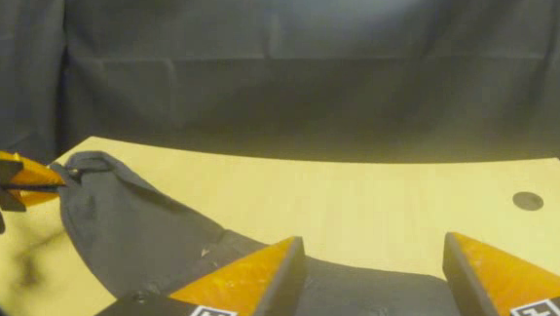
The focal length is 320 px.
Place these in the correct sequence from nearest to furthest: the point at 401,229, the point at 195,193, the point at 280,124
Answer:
the point at 401,229 < the point at 195,193 < the point at 280,124

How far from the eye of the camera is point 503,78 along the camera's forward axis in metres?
0.53

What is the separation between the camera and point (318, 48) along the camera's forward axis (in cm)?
60.9

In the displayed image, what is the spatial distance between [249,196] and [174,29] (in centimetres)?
51.8

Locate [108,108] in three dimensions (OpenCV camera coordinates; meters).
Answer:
(-0.578, -0.143, 0.907)

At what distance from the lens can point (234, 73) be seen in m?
0.70

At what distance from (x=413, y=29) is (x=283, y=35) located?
0.28 meters

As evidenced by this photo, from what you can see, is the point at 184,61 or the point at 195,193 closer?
the point at 195,193

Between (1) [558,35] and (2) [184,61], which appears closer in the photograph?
(1) [558,35]

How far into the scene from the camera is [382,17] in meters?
0.54

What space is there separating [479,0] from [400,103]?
0.31 m

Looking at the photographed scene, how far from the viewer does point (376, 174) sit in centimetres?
52.0

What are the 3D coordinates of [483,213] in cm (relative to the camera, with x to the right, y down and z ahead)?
(28.2, 10.5, 37.5)

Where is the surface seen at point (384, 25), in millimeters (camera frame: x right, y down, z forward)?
(199, -299, 543)

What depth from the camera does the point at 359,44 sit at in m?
0.58

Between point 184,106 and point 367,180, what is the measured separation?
0.53m

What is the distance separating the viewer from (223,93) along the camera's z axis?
735 millimetres

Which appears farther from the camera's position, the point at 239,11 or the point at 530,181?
the point at 239,11

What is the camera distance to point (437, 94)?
1.932 ft

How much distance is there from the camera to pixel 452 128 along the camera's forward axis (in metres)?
0.62

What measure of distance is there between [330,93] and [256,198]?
0.31 meters

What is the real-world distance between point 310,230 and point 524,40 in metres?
0.62

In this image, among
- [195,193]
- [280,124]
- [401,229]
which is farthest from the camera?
[280,124]
